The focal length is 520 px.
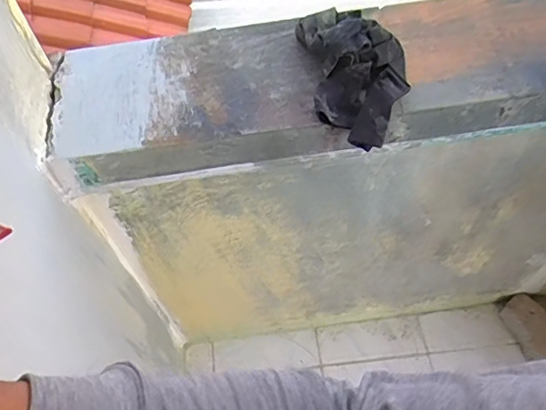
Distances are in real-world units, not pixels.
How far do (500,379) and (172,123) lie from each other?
21.36 inches

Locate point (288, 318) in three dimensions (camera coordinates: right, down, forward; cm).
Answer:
(4.3, 31.0, 142.1)

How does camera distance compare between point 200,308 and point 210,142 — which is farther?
point 200,308

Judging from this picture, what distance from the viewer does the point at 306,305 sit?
1.37 metres

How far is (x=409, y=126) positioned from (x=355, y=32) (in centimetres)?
14.7

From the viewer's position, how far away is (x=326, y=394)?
0.32 metres

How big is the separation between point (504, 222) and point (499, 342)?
43.3 centimetres

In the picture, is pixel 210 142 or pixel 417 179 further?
pixel 417 179

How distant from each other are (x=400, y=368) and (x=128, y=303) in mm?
811

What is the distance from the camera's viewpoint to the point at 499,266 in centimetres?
131.4

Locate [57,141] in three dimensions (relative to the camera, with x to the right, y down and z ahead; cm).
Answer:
(-29.6, -8.7, 71.0)

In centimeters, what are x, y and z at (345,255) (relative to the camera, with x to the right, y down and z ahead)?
(15.9, 11.0, 114.5)

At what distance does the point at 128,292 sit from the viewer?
1.03 meters

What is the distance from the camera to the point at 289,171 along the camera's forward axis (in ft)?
2.79

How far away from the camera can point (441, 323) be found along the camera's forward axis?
1439 mm

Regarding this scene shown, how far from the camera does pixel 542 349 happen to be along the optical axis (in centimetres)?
140.3

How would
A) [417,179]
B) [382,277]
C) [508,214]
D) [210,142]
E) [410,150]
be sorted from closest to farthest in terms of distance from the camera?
1. [210,142]
2. [410,150]
3. [417,179]
4. [508,214]
5. [382,277]

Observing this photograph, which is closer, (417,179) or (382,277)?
(417,179)

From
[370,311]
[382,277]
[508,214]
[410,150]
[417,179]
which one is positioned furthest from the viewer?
[370,311]

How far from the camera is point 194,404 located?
270 millimetres

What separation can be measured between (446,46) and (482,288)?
0.84 m

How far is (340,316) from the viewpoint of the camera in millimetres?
1426

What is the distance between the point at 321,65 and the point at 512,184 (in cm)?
49.6
